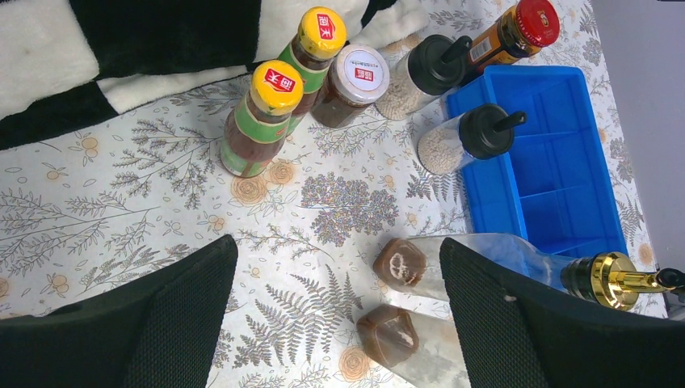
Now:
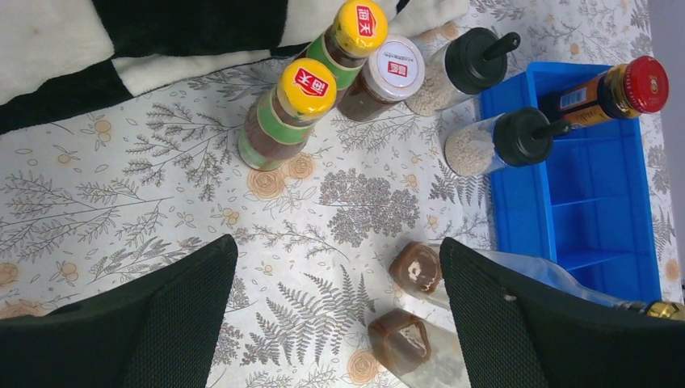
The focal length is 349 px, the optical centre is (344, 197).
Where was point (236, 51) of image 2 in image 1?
[214, 68]
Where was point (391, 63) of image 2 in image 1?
[357, 69]
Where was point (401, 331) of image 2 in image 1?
[389, 323]
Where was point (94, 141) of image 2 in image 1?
[81, 158]
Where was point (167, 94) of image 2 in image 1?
[151, 111]
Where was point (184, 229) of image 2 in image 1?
[172, 237]
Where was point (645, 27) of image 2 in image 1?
[593, 32]
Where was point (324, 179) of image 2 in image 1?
[304, 184]
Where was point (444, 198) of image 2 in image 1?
[421, 196]
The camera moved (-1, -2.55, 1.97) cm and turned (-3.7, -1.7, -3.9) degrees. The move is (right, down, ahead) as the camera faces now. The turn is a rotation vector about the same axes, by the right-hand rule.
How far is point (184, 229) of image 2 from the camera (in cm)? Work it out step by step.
Match in image 1: (172, 237)
Lens distortion: small
With the camera's turn undone = (172, 237) rotated by (3.7, 1.7, 3.9) degrees = (184, 203)
Parallax in y = 203 - 229 = -26 px
Pixels from centre = 203 - 197 = 6 px
Depth = (focal length × move down - pixels from centre × move ahead) / parallax = (349 × (-2.55) - 6 × 1.97) / (-26) = (-889.95 - 11.82) / (-26) = -901.77 / (-26) = 34.7 cm
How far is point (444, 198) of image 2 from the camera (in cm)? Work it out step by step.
Match in image 1: (421, 196)
Lens distortion: small
With the camera's turn undone = (421, 196) rotated by (3.7, 1.7, 3.9) degrees = (433, 179)
Parallax in y = 179 - 198 = -19 px
Pixels from centre = 179 - 197 = -18 px
Depth = (focal length × move down - pixels from centre × move ahead) / parallax = (349 × (-2.55) - (-18) × 1.97) / (-19) = (-889.95 - (-35.46)) / (-19) = -854.49 / (-19) = 45.0 cm
